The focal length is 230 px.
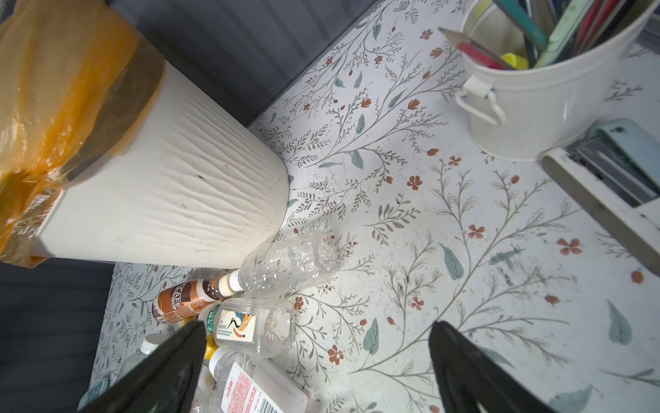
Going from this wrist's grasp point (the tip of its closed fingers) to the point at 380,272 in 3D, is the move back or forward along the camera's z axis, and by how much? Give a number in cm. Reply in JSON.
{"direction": "forward", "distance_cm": 16.8}

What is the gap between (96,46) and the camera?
18.4cm

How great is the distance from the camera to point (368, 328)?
0.827 ft

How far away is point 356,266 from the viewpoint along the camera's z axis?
0.282 metres

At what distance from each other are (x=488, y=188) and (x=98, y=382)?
844 mm

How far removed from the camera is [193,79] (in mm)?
466

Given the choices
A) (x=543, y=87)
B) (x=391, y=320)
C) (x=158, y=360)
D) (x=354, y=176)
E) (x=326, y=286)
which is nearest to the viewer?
(x=158, y=360)

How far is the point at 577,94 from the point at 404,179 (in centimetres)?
15.1

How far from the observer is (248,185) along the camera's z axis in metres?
0.314

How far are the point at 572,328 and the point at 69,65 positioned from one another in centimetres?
41.1

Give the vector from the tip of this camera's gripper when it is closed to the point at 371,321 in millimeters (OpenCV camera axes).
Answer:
(59, 73, 158)

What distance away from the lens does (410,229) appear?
0.259 meters

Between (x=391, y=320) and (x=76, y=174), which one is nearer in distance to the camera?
(x=76, y=174)

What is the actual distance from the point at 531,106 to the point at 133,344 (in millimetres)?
767

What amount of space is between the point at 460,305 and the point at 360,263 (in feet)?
0.347

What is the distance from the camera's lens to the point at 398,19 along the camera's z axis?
1.211 ft

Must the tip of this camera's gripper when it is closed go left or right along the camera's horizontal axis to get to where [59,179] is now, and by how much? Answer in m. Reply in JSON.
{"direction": "left", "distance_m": 0.190}

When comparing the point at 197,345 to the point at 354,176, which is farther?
the point at 354,176

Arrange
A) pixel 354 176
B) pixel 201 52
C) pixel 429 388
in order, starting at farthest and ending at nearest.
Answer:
pixel 201 52 > pixel 354 176 > pixel 429 388

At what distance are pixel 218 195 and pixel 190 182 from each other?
0.035m

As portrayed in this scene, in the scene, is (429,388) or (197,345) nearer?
(197,345)

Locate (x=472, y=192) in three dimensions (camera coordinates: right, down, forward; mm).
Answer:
(158, -8, 235)

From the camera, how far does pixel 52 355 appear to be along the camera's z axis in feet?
1.997

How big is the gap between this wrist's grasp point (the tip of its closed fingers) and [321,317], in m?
0.210

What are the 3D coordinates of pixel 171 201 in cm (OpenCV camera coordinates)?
(-15.2, 0.0, 24.2)

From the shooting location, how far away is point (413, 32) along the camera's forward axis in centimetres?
34.3

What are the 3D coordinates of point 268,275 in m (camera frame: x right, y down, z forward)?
(-0.060, 0.085, 0.280)
